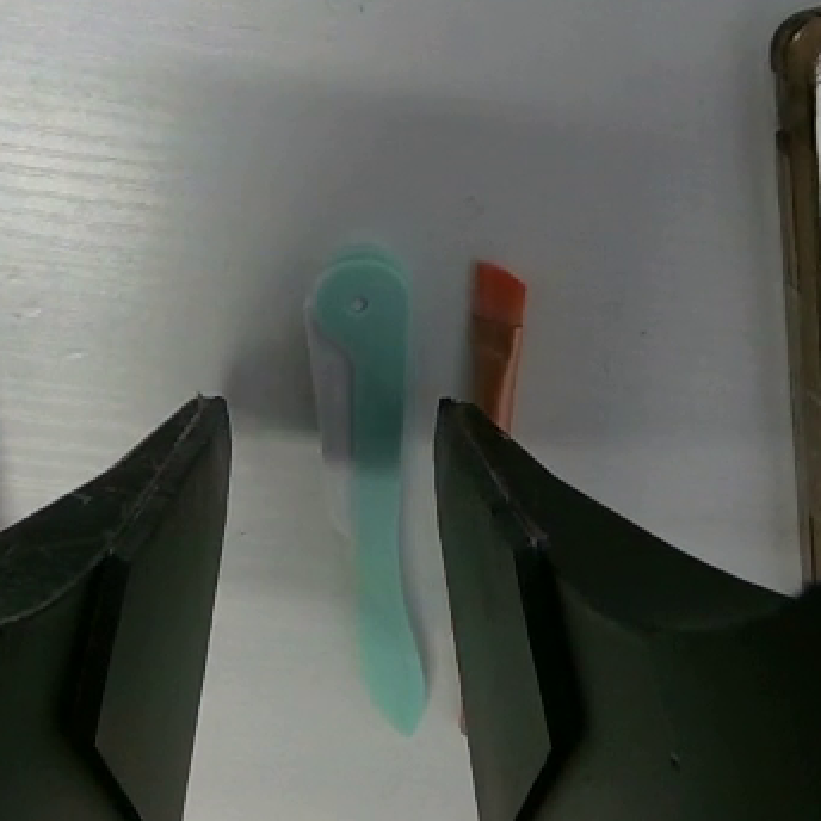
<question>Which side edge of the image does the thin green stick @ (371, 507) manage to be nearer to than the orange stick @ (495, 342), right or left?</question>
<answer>Left.</answer>
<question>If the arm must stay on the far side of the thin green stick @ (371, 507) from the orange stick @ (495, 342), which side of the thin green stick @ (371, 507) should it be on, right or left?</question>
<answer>Left.</answer>
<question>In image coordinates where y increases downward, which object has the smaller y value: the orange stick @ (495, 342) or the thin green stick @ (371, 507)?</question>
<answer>The orange stick.</answer>
